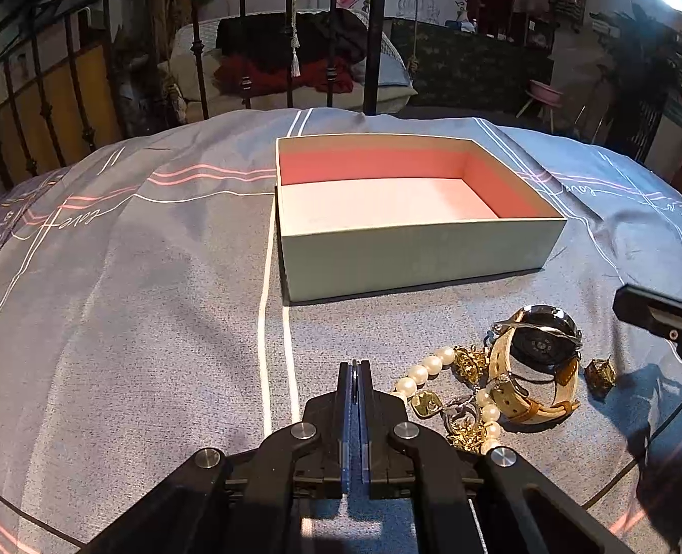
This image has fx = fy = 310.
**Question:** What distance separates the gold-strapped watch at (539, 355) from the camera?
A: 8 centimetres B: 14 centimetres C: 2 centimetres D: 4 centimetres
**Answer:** B: 14 centimetres

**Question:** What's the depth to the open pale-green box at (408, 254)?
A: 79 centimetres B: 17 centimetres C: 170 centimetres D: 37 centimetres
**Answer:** B: 17 centimetres

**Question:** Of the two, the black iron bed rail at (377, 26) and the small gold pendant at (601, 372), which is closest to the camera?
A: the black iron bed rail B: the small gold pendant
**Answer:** B: the small gold pendant

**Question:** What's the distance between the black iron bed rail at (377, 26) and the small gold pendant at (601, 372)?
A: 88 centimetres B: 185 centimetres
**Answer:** A: 88 centimetres

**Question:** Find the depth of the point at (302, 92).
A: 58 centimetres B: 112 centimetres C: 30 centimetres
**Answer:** B: 112 centimetres

